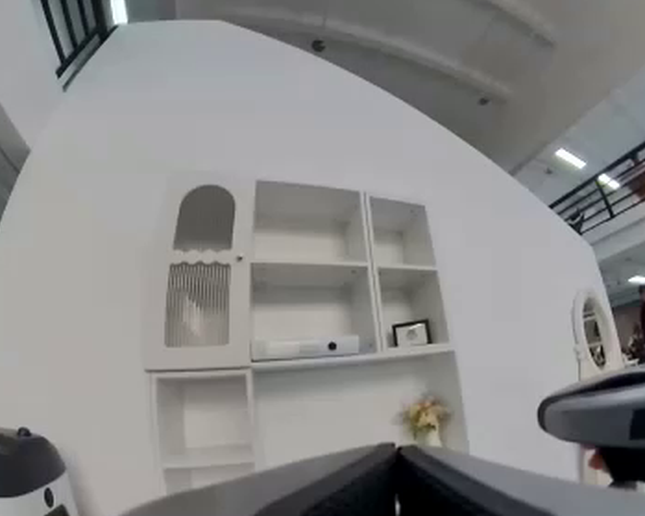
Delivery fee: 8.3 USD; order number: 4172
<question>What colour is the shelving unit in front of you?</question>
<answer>The shelving unit is white.</answer>
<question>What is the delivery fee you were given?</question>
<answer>The delivery fee is 8.3 USD.</answer>
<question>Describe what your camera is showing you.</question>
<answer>A white shelving unit with mostly empty compartments, a small framed picture and a vase of flowers stands against a white wall, with the dark gripper at the bottom of the view and railings and ceiling lights above.</answer>
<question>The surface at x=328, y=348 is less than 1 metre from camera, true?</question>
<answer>Yes.</answer>
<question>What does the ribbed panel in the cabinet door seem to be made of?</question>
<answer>It seems to be made of ribbed glass or clear plastic.</answer>
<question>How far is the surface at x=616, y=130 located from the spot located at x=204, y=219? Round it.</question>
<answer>7.0 metres.</answer>
